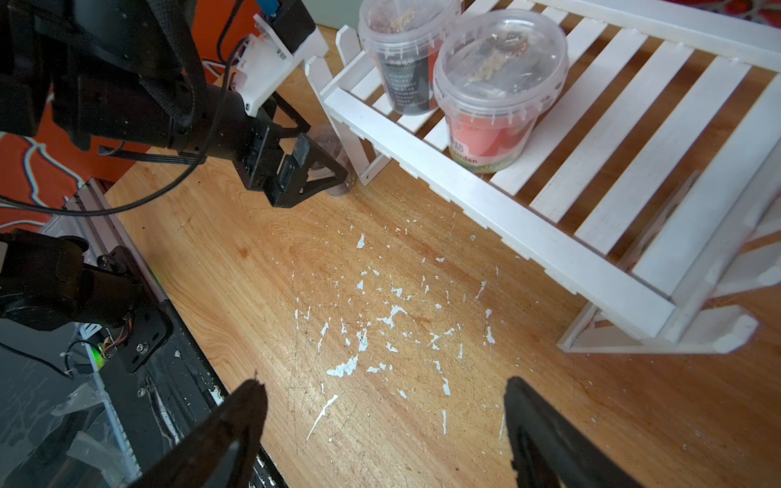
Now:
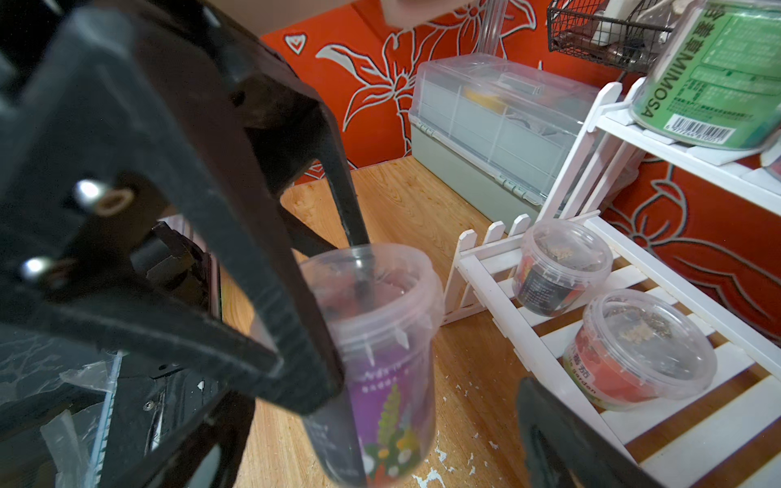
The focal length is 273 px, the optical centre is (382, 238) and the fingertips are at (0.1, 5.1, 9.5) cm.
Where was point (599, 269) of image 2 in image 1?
[443, 13]
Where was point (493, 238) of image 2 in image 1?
[351, 55]
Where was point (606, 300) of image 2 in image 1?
[454, 49]
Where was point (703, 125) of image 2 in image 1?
out of view
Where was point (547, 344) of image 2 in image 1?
[432, 142]
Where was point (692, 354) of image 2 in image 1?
[546, 56]
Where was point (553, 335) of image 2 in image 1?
[435, 128]
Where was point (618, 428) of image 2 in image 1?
[508, 184]
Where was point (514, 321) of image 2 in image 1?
[392, 137]
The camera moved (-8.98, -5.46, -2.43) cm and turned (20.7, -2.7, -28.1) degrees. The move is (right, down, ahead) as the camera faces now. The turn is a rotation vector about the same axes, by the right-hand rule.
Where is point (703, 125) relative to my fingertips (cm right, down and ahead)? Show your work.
Same point in image 1: out of view, so can't triangulate
Estimated depth: about 18.4 cm
Right of the camera: about 21.7 cm
Down from the camera: about -7.1 cm
From the fingertips = (right, down, depth) - fingertips = (21.7, -7.1, 18.4) - (0.1, 5.1, 9.5) = (21.6, -12.2, 8.9) cm
If I closed now, would that point be between the fingertips? no
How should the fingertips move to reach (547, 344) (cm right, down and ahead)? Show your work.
Same point in image 1: (432, 142)
Lens distortion: small
Corrected for the turn = (432, 142) rotated by (-20.7, 2.7, 28.1) degrees = (458, 276)
Shift in x = 458 - 547 = -89 px
Pixels from centre = 458 - 382 = 76 px
Depth = (focal length * move right - pixels from centre * move ahead) / shift = (273 * (-8.98) - 76 * (-2.43)) / (-89) = (-2451.54 - (-184.68)) / (-89) = -2266.86 / (-89) = 25.5 cm
Right of the camera: about 15.5 cm
Down from the camera: about 9.2 cm
From the fingertips = (right, down, depth) - fingertips = (15.5, 9.2, 25.5) - (0.1, 5.1, 9.5) = (15.4, 4.1, 16.0) cm
If I closed now, would that point be between the fingertips? no
